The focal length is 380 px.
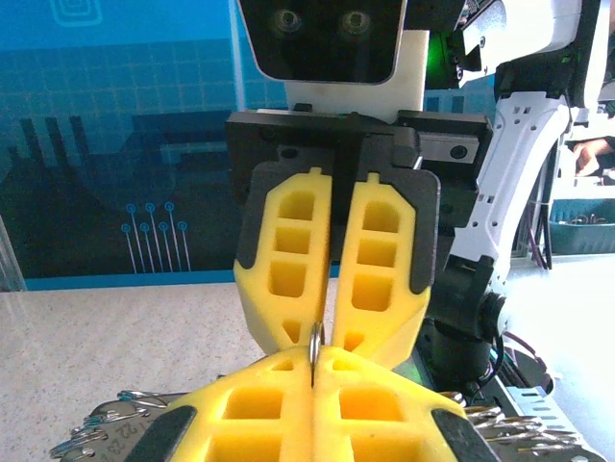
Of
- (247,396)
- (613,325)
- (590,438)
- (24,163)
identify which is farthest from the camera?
(24,163)

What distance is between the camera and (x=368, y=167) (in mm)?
120

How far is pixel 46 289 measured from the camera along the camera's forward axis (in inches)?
28.92

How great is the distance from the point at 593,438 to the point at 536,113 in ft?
1.050

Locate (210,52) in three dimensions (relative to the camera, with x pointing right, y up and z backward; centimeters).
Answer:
(-15.6, 28.8, -60.3)

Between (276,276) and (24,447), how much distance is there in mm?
436

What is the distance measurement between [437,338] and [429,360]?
4.7cm

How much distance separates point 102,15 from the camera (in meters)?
0.582

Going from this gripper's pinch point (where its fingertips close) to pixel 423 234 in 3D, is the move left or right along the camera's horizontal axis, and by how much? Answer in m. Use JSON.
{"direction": "right", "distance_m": 0.032}

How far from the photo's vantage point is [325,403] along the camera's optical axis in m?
0.065

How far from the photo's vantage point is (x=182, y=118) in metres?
0.642

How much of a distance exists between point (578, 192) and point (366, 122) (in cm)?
100.8

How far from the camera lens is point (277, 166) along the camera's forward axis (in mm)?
123

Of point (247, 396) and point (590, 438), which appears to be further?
point (590, 438)

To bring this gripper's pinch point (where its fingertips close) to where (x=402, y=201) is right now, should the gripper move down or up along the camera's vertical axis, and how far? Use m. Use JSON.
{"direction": "up", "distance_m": 0.043}

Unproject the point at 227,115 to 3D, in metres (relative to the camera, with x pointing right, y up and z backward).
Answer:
(-0.137, 0.197, -0.639)

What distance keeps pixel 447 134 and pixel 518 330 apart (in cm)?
47.3

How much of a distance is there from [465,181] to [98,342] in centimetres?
55.7

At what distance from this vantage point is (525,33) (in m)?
0.300

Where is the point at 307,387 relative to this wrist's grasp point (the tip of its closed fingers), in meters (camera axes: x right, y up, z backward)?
(-0.001, 0.005, 0.022)

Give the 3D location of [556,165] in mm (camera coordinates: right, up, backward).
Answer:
(424, 111, -630)

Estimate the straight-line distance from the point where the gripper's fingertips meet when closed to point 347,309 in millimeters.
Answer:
18

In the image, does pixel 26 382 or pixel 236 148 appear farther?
pixel 26 382

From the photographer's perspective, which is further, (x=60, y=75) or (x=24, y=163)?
(x=24, y=163)

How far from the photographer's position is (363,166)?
0.120m

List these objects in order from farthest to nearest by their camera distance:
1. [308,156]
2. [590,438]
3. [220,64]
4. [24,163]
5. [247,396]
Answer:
[24,163] → [220,64] → [590,438] → [308,156] → [247,396]

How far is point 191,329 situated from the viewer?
0.550 m
